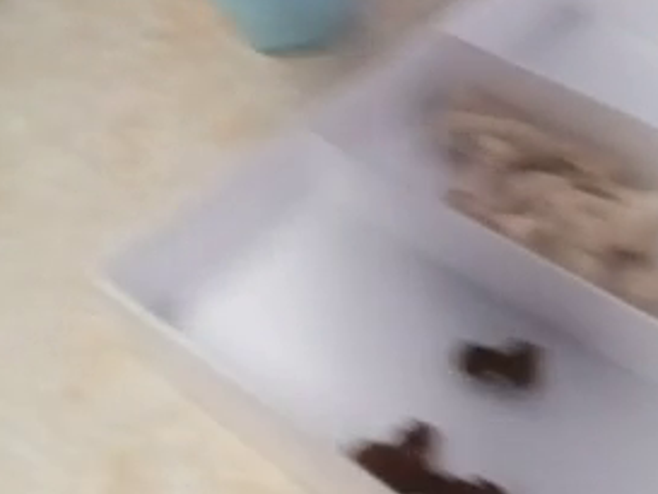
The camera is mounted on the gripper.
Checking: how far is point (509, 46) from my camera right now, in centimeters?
53.9 cm
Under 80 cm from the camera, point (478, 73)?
yes
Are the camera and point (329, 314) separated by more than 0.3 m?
yes
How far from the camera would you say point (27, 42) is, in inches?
24.3 in
